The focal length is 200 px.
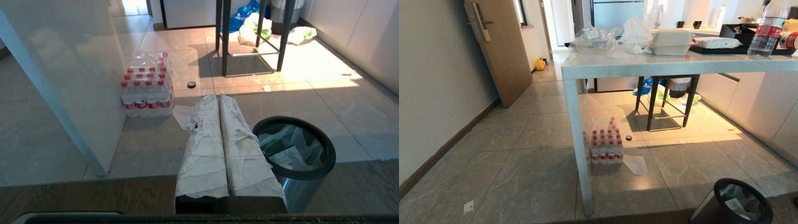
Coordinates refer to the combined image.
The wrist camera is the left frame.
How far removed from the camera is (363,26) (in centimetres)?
136.1

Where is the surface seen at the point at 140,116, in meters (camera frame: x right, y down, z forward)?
(-0.329, 0.012, 1.120)

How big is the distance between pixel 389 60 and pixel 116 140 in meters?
1.637

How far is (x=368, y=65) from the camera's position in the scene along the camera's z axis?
1.360 meters

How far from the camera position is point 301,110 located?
1117 mm

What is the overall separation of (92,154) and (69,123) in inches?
6.55

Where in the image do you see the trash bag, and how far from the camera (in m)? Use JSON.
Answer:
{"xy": [290, 147], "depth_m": 0.625}

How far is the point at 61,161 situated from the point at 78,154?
0.071 meters

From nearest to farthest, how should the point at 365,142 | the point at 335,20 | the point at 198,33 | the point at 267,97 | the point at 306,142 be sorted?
the point at 306,142, the point at 365,142, the point at 267,97, the point at 335,20, the point at 198,33

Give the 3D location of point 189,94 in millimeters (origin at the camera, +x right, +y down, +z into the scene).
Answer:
(-61, -119, 1274)

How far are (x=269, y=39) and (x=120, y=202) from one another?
1.825 meters

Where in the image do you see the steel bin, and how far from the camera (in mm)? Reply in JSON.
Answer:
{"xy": [296, 174], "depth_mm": 465}

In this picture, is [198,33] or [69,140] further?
[198,33]

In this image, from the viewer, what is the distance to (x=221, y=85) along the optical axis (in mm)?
1339

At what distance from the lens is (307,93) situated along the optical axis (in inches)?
48.44

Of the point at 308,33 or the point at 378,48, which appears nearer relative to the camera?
the point at 378,48

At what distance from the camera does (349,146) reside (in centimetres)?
92.0

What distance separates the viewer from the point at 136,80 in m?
1.037

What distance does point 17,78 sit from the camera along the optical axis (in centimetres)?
154.8
